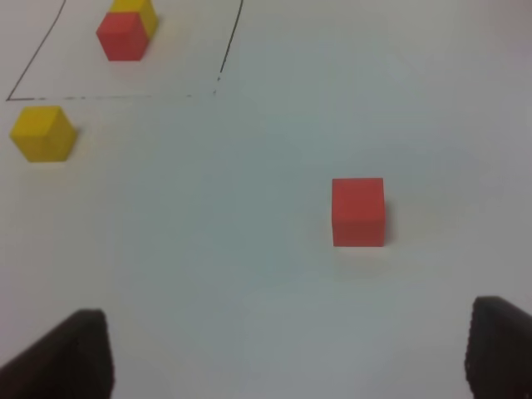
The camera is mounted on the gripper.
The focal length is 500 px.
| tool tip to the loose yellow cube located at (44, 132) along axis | 38.1 centimetres. |
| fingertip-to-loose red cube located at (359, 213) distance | 27.3 centimetres. |
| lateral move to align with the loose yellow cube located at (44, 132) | Left 20.4 centimetres. |
